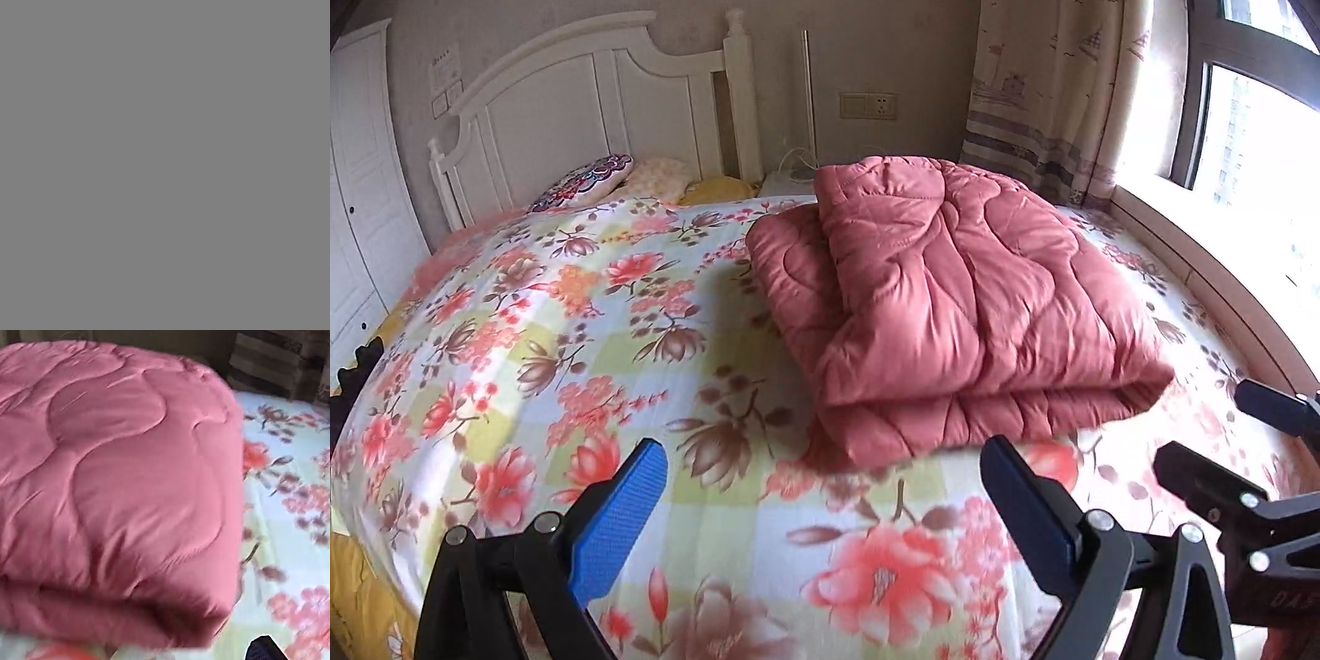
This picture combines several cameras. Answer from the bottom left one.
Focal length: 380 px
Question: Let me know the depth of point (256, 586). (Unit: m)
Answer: ~0.275 m

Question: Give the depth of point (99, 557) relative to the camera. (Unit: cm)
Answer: ~17.3 cm

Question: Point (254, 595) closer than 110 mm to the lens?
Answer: No

